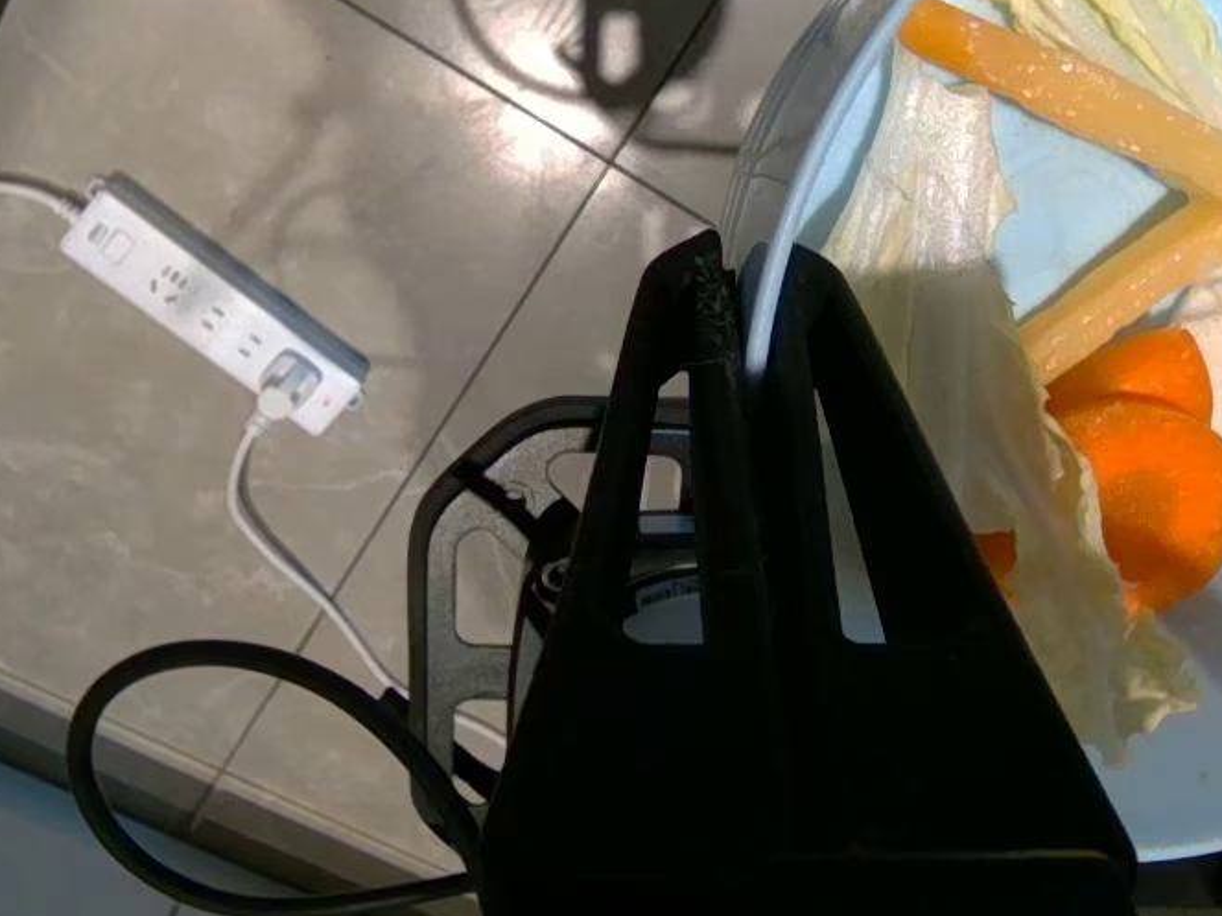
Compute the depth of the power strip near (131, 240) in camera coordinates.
Around 30 in.

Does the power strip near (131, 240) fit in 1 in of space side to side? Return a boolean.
false

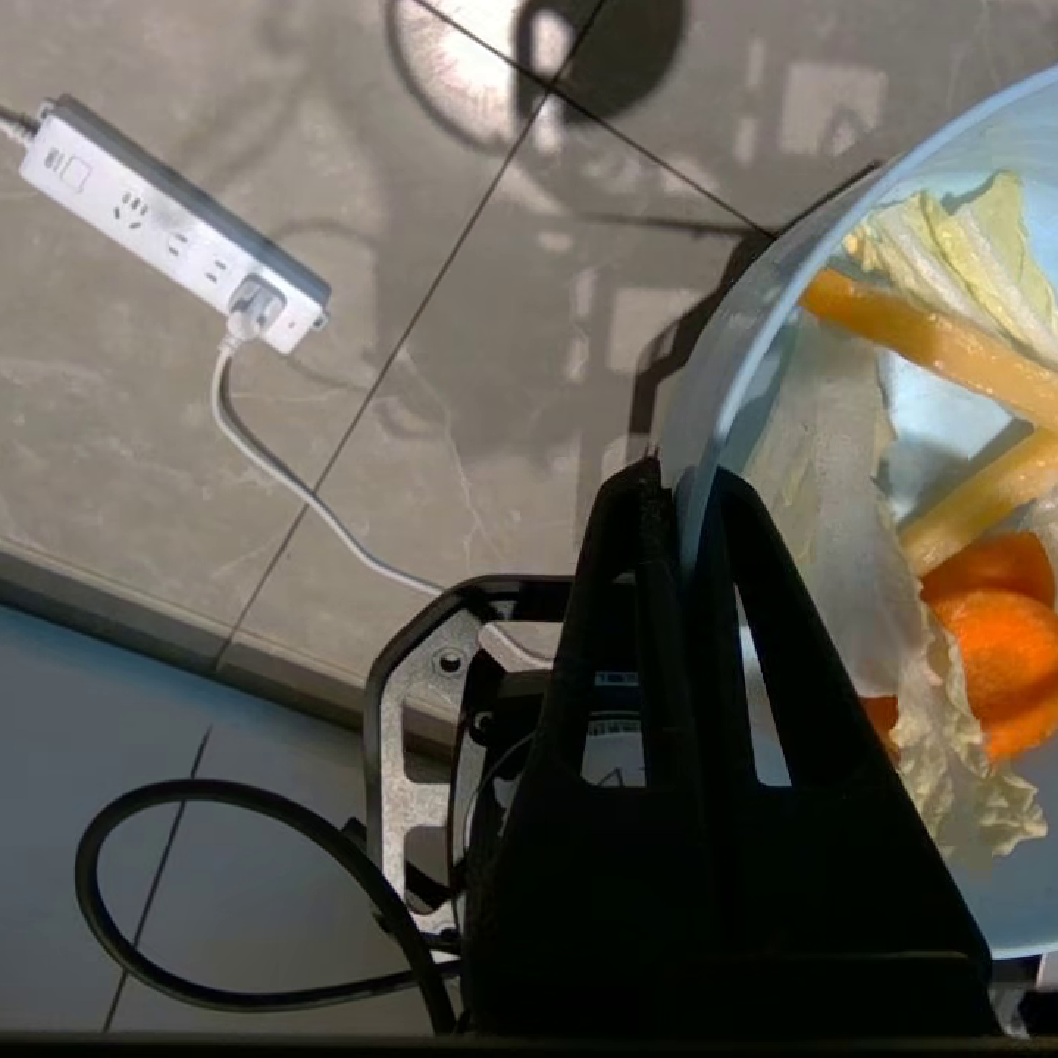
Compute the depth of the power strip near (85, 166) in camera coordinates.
Around 25 in.

